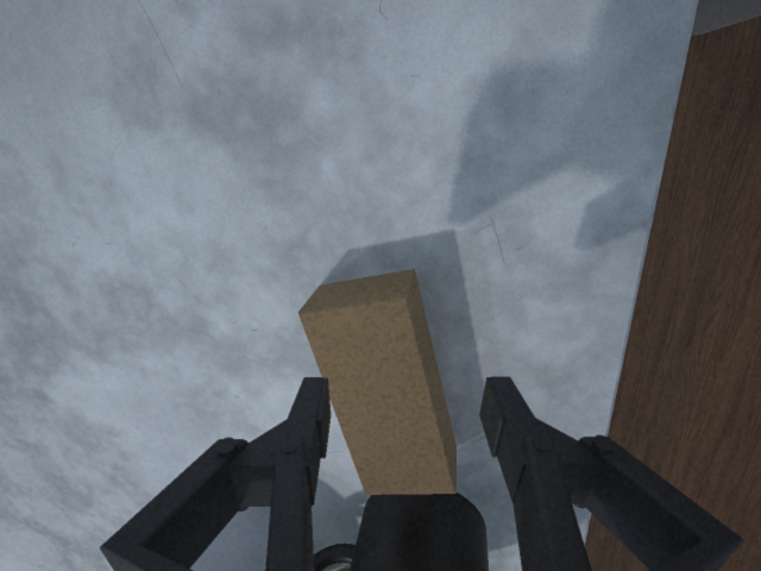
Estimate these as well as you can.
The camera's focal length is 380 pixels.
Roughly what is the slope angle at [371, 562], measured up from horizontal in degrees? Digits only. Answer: 90
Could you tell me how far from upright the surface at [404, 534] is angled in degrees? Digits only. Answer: 0
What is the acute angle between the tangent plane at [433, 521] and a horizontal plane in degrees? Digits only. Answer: 90
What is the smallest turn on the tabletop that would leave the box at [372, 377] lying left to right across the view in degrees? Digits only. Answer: 75
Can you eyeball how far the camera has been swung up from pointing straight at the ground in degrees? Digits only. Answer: 27
